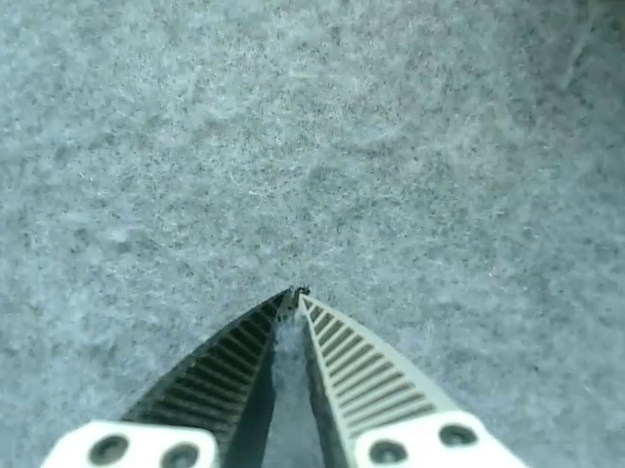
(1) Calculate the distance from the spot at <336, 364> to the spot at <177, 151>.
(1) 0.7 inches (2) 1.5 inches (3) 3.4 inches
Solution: 3
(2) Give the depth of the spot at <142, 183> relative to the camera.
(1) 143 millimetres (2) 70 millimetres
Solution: 1
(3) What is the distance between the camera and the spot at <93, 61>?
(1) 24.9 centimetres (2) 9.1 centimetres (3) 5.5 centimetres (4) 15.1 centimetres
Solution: 4
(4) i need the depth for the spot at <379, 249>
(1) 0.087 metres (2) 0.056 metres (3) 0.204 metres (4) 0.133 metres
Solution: 4
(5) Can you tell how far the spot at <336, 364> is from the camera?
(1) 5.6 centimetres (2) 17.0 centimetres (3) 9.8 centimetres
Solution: 3
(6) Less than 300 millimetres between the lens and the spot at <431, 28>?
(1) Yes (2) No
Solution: 1
